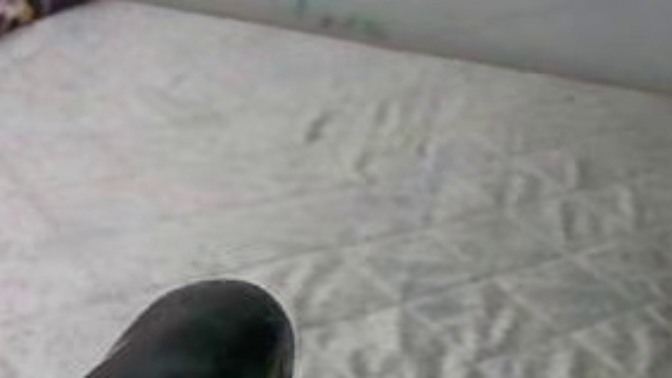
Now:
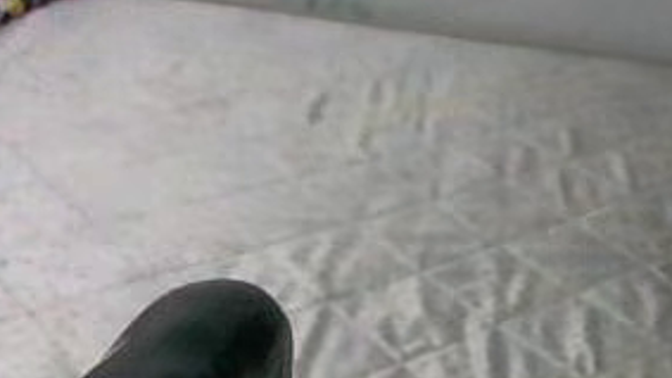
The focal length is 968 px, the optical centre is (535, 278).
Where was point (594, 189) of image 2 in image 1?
[597, 223]
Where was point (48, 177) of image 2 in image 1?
[28, 187]
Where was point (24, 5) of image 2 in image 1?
[33, 13]
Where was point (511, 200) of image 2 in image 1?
[507, 232]
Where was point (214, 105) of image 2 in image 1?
[211, 121]
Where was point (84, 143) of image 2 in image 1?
[71, 154]
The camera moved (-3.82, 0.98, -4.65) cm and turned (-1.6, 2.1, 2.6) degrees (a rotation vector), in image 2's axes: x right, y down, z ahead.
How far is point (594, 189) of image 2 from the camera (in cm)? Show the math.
Same point in image 1: (597, 223)
Lens distortion: small
Without the rotation = (597, 223) rotated by (1.6, -2.1, -2.6) degrees = (558, 194)
Parallax in x = 558 − 594 = -36 px
Pixels from centre = 558 − 535 = 23 px
Depth = (focal length × move right − pixels from centre × move ahead) ÷ parallax = (968 × (-3.82) − 23 × (-4.65)) ÷ (-36) = (-3697.76 − (-106.95)) ÷ (-36) = -3590.81 ÷ (-36) = 99.7 cm
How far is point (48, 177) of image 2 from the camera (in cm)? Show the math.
Same point in image 1: (28, 187)
Lens distortion: small
Without the rotation = (28, 187) rotated by (1.6, -2.1, -2.6) degrees = (-24, 182)
Parallax in x = -24 − 48 = -72 px
Pixels from centre = -24 − 535 = -559 px
Depth = (focal length × move right − pixels from centre × move ahead) ÷ parallax = (968 × (-3.82) − (-559) × (-4.65)) ÷ (-72) = (-3697.76 − 2599.35) ÷ (-72) = -6297.11 ÷ (-72) = 87.5 cm
